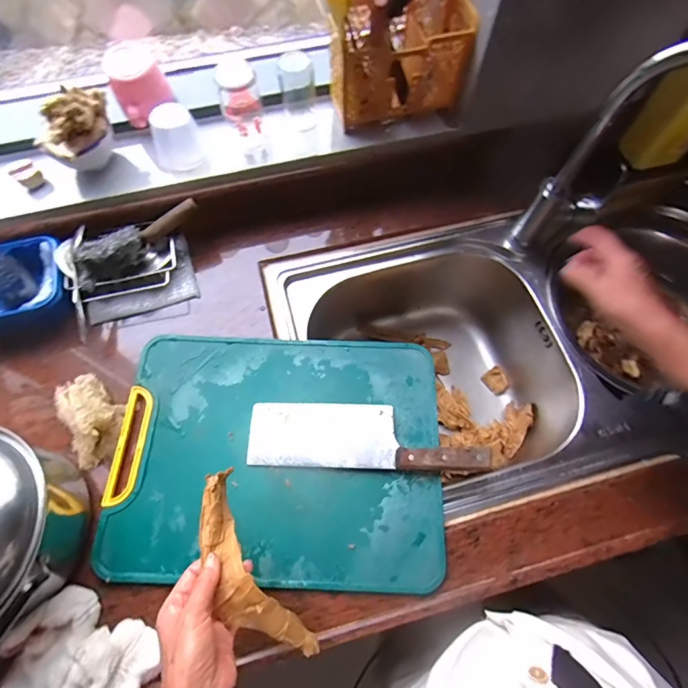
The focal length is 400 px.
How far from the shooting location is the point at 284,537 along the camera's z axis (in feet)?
1.524

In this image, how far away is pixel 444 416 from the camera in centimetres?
72.3

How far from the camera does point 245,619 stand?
0.367 meters

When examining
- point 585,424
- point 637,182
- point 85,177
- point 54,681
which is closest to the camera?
point 54,681

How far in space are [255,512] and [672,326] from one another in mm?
480

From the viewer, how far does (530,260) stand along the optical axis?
25.62 inches

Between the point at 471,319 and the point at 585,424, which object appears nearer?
the point at 585,424

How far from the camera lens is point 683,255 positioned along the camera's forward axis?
26.78 inches

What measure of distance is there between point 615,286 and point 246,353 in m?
0.447

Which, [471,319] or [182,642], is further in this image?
[471,319]

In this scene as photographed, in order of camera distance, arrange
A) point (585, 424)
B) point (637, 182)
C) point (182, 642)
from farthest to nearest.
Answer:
point (637, 182), point (585, 424), point (182, 642)

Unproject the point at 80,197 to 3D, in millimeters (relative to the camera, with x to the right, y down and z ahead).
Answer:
(-404, -226, 619)

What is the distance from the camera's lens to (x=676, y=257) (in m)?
0.688

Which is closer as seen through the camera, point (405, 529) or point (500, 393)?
point (405, 529)

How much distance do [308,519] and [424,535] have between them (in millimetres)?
134

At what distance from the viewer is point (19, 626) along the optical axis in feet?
1.318

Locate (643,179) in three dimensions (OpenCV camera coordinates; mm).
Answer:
(501, -276, 674)

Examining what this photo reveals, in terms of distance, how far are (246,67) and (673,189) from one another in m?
0.702

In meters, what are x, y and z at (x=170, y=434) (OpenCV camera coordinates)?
(-0.222, 0.115, 0.514)

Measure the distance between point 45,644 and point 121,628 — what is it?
7.2 cm

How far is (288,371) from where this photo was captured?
1.800 feet

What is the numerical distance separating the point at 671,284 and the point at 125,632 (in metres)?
0.957

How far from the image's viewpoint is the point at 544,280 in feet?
2.111
